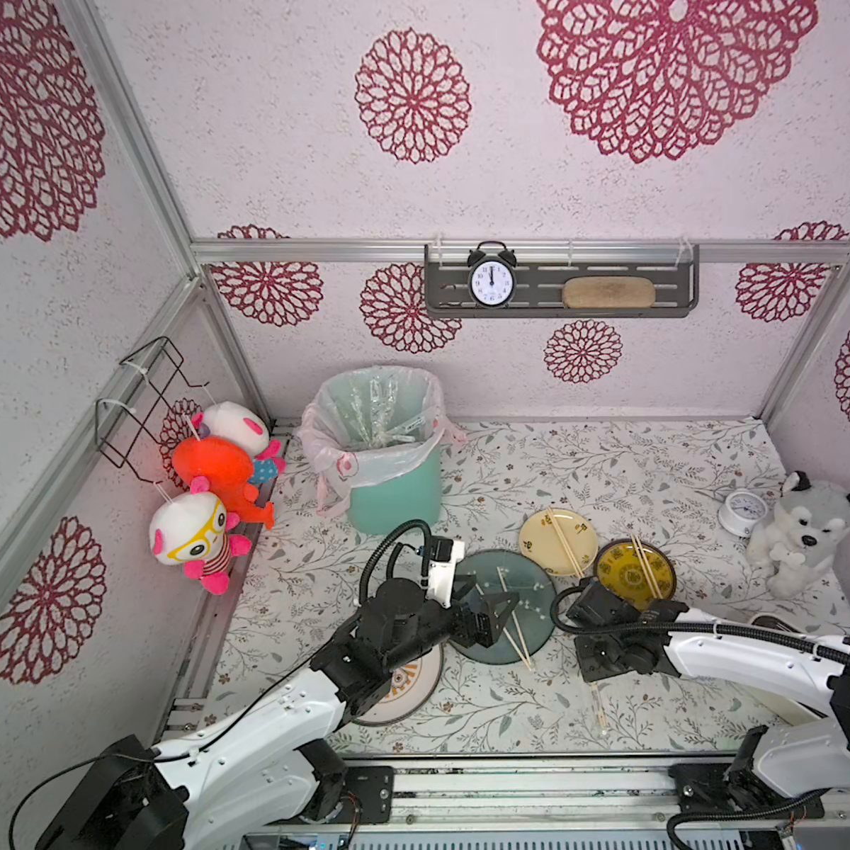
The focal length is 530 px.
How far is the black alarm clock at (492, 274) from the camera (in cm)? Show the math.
Physical size ~ 11.9 cm
Edges: (492, 241), (492, 307)
Apparent size = 307 - 241 = 66 px
Depth = focal length * physical size / apparent size = 530 * 11.9 / 66 = 95.6 cm
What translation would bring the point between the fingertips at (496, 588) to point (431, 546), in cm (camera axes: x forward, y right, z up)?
-9.2, -8.6, 7.7
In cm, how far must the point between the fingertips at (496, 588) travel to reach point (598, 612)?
17.0
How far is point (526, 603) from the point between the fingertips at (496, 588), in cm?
17.5
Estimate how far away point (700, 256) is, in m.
0.924
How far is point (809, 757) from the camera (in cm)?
55.9
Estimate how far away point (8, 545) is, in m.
0.592
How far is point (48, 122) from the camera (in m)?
0.665
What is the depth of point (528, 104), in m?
0.785
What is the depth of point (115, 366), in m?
0.786
